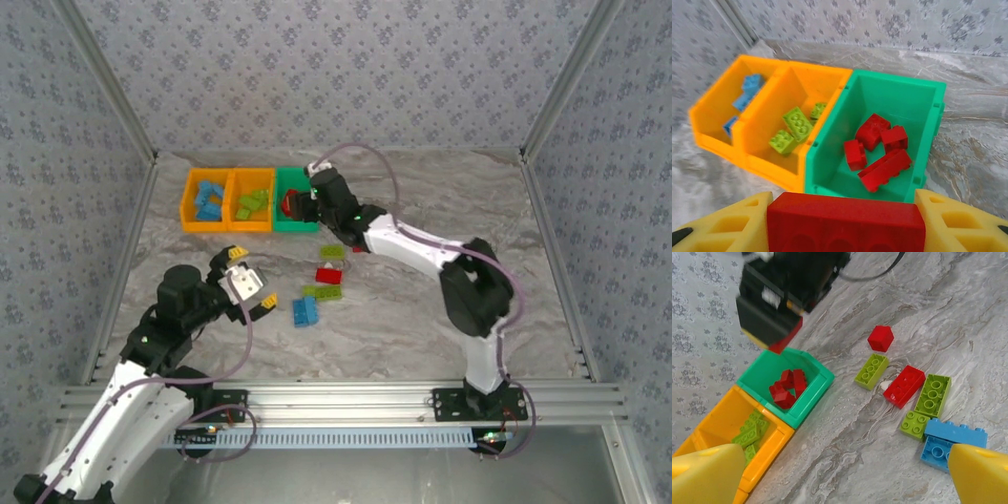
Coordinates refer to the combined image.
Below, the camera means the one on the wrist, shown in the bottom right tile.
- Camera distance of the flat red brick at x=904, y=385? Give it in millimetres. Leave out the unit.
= 316
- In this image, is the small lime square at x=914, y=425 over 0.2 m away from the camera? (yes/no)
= Yes
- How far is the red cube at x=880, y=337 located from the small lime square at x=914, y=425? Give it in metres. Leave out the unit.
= 0.178
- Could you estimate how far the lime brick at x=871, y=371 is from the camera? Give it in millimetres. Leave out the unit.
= 359
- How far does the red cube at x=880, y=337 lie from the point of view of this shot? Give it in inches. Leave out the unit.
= 15.1
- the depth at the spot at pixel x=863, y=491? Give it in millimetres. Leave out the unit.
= 276
